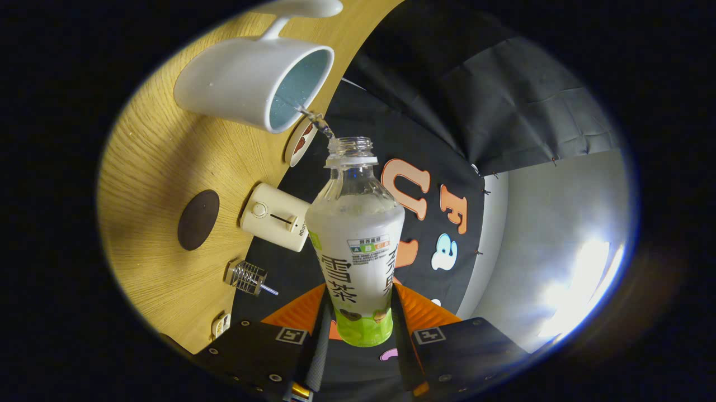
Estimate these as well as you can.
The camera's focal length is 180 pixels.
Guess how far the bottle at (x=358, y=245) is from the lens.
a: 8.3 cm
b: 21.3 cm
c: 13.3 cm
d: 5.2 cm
a: 8.3 cm
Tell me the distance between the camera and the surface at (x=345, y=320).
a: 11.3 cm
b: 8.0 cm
a: 11.3 cm
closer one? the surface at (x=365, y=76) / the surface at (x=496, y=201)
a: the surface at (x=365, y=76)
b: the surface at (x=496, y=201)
a: the surface at (x=365, y=76)
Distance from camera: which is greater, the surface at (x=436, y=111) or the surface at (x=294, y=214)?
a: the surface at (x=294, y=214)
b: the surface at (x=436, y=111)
b: the surface at (x=436, y=111)
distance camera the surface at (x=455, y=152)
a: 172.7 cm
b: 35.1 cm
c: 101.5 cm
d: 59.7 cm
c: 101.5 cm
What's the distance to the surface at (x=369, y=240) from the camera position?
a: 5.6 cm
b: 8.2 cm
b: 8.2 cm
